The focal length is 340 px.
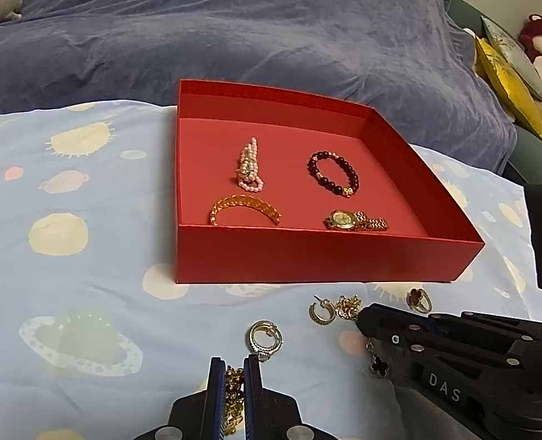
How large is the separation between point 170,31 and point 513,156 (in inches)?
47.87

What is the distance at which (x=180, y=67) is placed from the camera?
74.1cm

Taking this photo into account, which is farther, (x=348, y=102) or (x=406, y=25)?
(x=406, y=25)

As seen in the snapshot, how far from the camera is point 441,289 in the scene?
268 mm

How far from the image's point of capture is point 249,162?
0.308 metres

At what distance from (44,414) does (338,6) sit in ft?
4.579

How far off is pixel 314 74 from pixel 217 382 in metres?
0.855

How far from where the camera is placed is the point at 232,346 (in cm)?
18.3

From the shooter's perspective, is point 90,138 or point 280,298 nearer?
point 280,298

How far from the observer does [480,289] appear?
0.948 ft

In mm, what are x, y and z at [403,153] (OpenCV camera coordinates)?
(147, -78, 360)

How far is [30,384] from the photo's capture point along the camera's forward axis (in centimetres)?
13.0

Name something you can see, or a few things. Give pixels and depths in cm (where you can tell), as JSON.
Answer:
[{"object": "gold chain bracelet", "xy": [234, 407]}, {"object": "blue-covered sofa", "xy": [236, 11], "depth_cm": 98.0}, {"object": "black clover pendant", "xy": [375, 366], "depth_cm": 19.3}]

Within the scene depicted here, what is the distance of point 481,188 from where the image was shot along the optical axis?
18.86 inches

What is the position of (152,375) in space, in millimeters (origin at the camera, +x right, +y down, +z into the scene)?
(-61, 79, 156)

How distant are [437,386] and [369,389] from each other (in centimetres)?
6.6

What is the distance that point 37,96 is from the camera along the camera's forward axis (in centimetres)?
66.2

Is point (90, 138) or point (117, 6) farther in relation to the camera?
point (117, 6)
